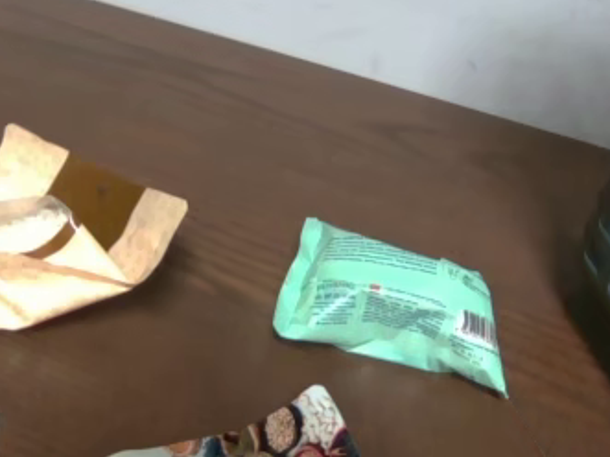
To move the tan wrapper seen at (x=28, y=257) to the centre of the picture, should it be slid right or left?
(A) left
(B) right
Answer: B
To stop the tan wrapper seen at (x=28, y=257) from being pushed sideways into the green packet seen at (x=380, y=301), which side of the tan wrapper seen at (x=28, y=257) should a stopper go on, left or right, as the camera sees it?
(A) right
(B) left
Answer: A
